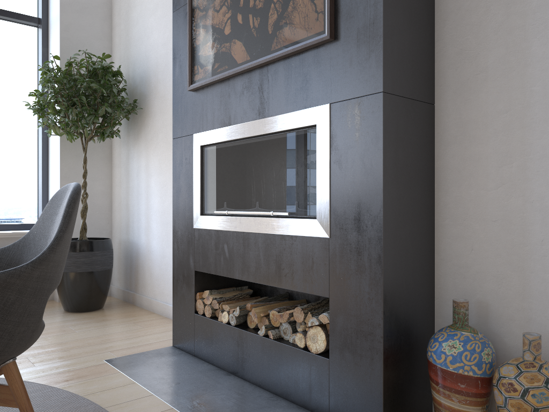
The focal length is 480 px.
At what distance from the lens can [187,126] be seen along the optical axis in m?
2.63

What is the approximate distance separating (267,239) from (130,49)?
2.68 meters

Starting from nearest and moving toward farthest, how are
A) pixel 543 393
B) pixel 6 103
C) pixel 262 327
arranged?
pixel 543 393
pixel 262 327
pixel 6 103

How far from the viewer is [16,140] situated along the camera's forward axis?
4232mm

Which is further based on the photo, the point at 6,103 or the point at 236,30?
the point at 6,103

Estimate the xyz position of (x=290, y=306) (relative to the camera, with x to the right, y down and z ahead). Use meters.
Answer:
(0.07, 0.46, 2.18)

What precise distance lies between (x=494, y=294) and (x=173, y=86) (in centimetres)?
201

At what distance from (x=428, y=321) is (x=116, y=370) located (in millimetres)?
1518

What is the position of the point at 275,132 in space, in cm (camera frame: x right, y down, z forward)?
(1, -32, 207)

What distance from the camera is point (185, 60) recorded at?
265 cm

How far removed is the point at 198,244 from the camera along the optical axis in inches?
100

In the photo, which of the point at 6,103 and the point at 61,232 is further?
the point at 6,103

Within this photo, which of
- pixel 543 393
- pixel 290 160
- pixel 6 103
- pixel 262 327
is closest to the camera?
pixel 543 393

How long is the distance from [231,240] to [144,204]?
1717 millimetres

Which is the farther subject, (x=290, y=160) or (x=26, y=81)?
(x=26, y=81)

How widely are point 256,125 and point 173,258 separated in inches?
40.5

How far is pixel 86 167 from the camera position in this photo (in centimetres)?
374

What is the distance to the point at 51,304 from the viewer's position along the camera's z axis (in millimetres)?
3909

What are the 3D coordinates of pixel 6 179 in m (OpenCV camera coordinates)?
(-2.36, -0.23, 4.18)

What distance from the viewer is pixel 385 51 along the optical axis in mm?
1623

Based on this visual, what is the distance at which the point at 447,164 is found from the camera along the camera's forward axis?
1.78m

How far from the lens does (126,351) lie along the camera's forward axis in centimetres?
266

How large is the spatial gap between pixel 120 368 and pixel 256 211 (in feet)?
3.51
